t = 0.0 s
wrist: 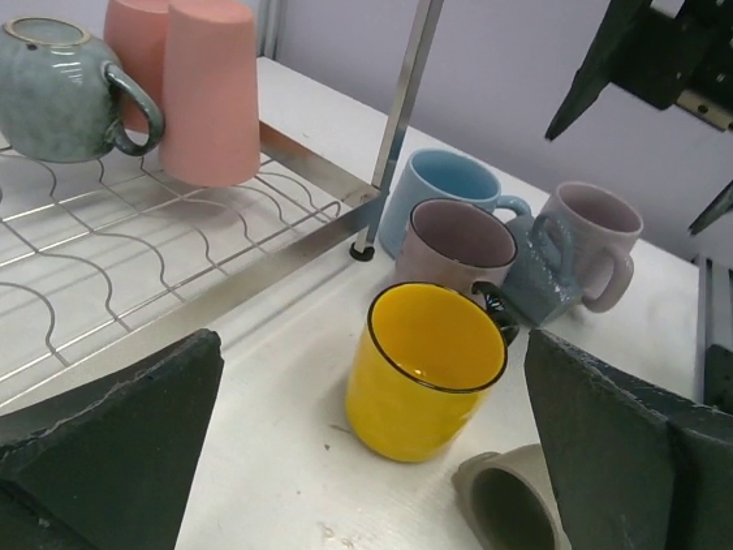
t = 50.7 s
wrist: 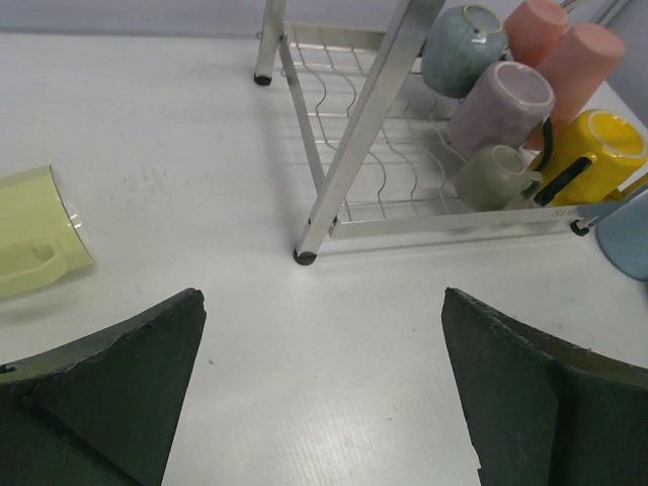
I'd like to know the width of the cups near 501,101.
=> Roughly 3.2in
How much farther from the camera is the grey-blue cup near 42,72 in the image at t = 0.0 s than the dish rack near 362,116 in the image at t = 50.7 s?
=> 3.7in
